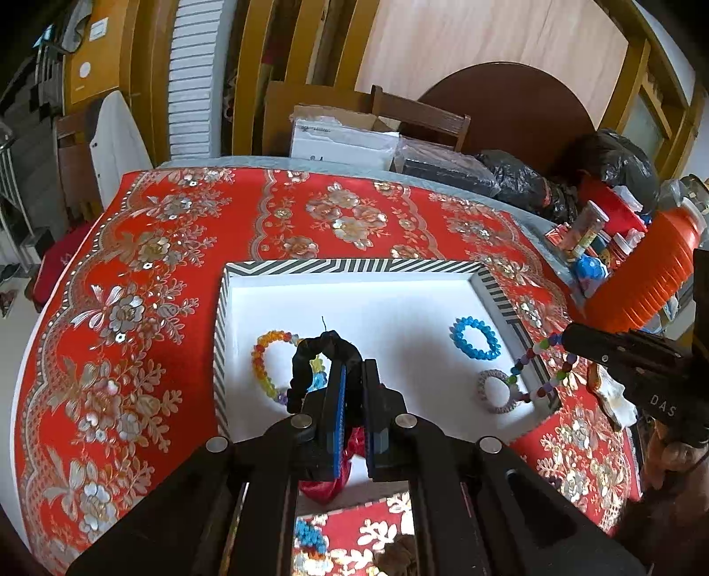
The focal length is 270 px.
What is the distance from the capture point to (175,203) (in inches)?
13.69

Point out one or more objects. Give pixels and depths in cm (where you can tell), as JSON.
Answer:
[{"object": "rainbow bead bracelet", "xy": [266, 368]}, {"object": "orange bottle", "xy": [647, 284]}, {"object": "blue bead bracelet", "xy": [477, 338]}, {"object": "black scrunchie", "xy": [321, 350]}, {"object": "grey bracelet", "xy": [494, 392]}, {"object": "white tray", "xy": [355, 266], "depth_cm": 29.5}]

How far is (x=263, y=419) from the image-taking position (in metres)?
0.20

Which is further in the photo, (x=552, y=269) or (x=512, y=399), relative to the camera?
(x=552, y=269)

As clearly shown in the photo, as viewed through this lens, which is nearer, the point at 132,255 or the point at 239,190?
the point at 132,255

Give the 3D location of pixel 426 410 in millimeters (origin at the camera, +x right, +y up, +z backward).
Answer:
(67, -105, -233)

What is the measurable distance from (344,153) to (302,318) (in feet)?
1.61

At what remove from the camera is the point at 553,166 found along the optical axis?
1.00 metres

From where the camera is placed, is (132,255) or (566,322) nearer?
(132,255)

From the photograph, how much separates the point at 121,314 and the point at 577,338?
0.42 meters

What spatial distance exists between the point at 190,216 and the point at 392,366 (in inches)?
13.42

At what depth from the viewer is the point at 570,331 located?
0.15m

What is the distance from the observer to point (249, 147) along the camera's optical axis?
876 millimetres

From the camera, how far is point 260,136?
34.66 inches

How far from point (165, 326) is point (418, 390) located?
258 mm

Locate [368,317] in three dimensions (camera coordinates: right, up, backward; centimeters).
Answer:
(1.5, -2.1, -28.7)

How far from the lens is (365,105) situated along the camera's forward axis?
2.513ft

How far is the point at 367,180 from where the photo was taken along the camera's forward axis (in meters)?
0.49
